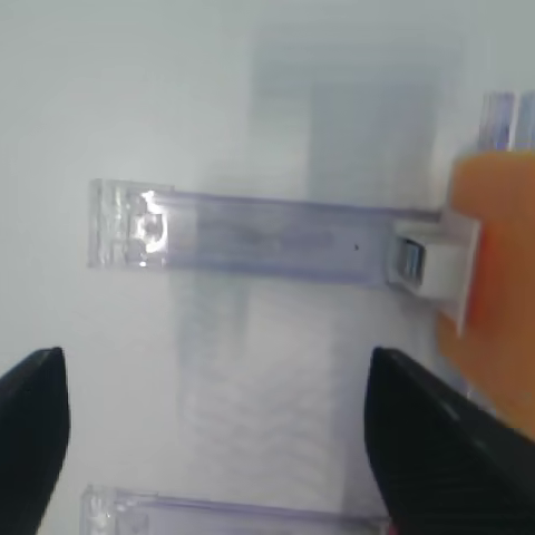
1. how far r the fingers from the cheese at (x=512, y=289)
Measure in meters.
approximately 0.106 meters
